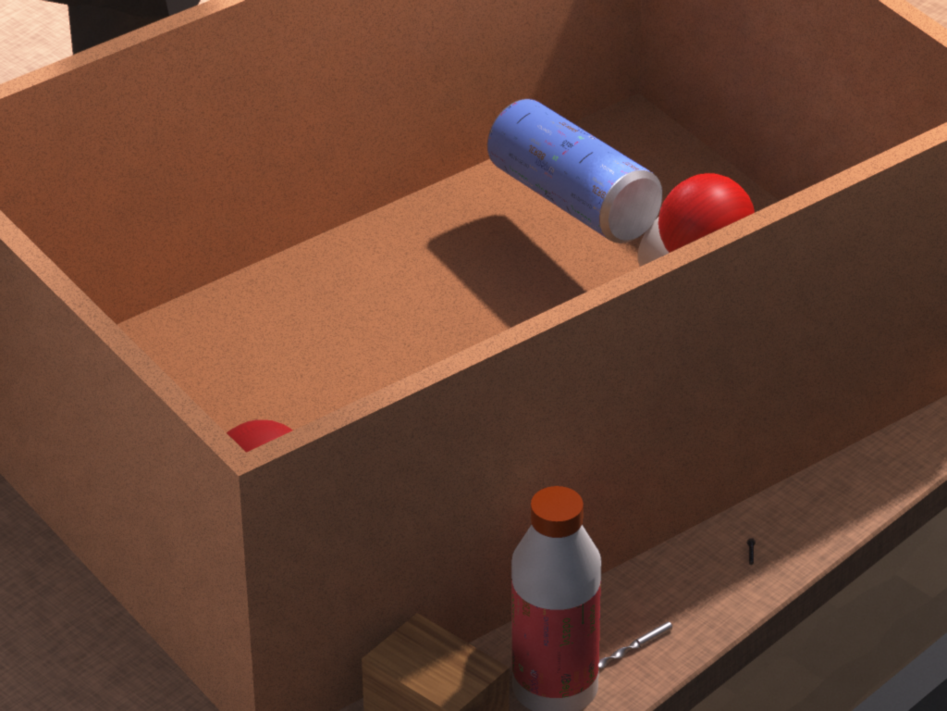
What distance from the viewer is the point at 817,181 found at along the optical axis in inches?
94.49

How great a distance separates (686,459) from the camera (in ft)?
7.07

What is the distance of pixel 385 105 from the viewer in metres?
2.40

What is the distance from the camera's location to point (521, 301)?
7.764ft

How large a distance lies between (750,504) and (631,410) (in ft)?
0.52

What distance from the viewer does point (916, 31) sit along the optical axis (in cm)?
223.6

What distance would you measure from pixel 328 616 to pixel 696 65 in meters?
0.62

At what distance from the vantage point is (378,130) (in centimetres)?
240.5

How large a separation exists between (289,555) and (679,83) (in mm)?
661

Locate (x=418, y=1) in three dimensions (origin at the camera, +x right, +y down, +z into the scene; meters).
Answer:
(-0.037, -0.241, 2.360)

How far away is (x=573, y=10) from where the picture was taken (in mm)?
2460

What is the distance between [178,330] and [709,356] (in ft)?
1.36

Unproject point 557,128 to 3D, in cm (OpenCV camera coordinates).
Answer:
(5.7, -15.4, 235.0)

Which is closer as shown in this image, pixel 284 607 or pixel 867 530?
pixel 284 607

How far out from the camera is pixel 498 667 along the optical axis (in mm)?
2032

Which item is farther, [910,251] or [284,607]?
[910,251]

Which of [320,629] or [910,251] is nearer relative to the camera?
[320,629]

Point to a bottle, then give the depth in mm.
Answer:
(556, 606), 2014 mm
